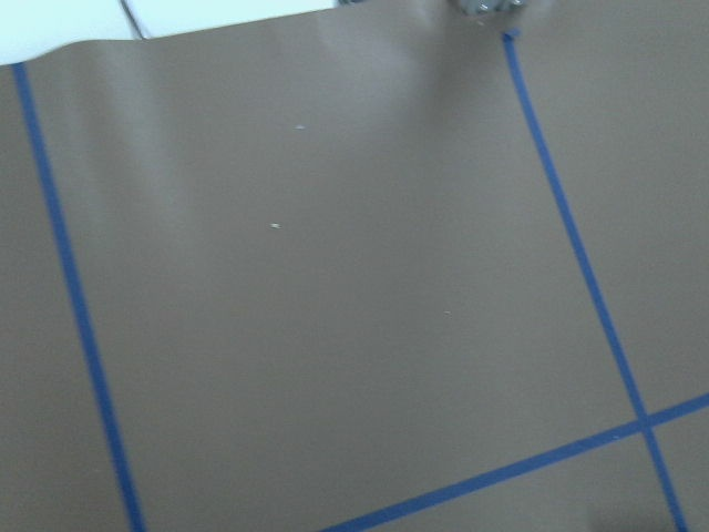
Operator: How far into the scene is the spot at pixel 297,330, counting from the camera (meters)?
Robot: 0.391
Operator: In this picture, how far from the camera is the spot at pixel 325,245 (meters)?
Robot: 0.404
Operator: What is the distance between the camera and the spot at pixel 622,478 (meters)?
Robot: 0.410
